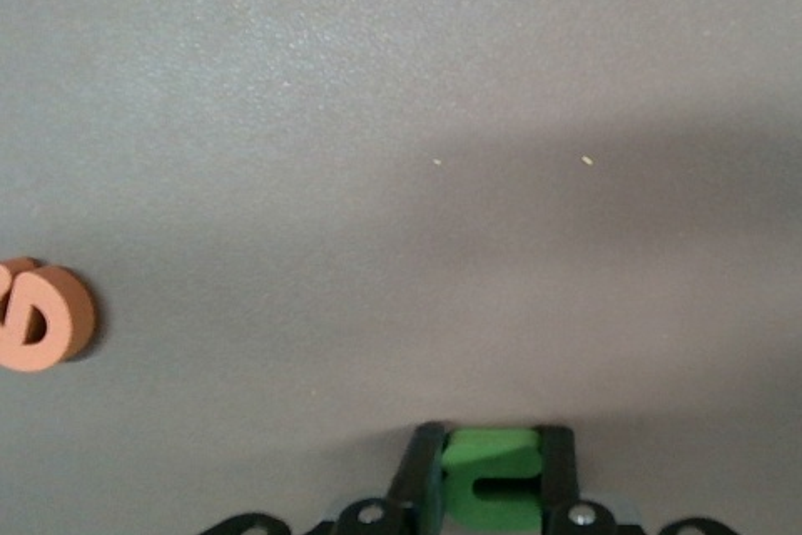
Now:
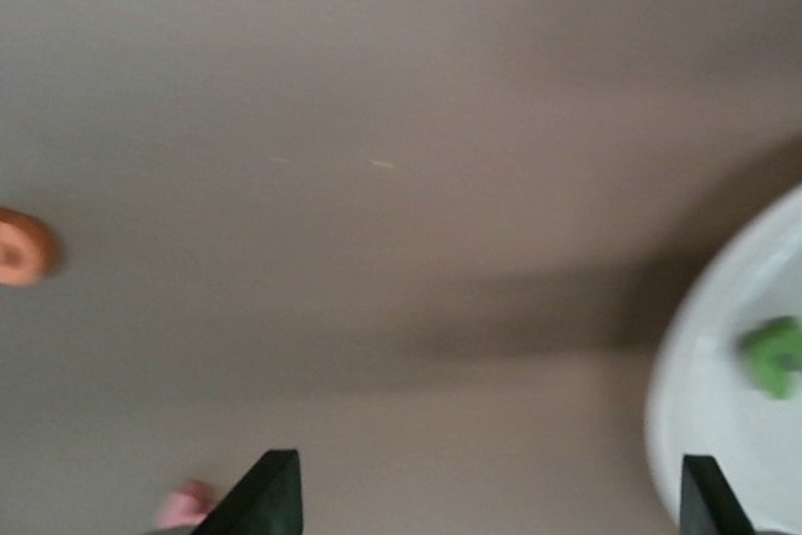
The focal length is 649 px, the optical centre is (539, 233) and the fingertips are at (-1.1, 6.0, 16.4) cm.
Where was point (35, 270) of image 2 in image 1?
[66, 343]
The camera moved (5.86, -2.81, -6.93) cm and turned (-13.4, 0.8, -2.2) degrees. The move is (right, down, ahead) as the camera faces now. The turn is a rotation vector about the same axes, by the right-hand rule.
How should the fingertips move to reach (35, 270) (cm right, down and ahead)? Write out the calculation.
In image 1: (66, 343)
Lens distortion: small
Without the rotation = (66, 343) rotated by (13.4, -0.8, 2.2) degrees = (55, 172)
Disparity in y = 172 − 270 = -98 px
Pixels from centre = 172 − 233 = -61 px
Depth = (focal length × move down − pixels from centre × move ahead) / disparity = (649 × (-2.81) − (-61) × (-6.93)) / (-98) = (-1823.69 − 422.73) / (-98) = -2246.42 / (-98) = 22.9 cm
Right of the camera ≈ -18.0 cm
Down from the camera ≈ 1.3 cm
From the fingertips = (right, down, depth) − fingertips = (-18.0, 1.3, 22.9) − (-1.1, 6.0, 16.4) = (-16.9, -4.7, 6.5) cm
Would closing now pinch that exact spot? no
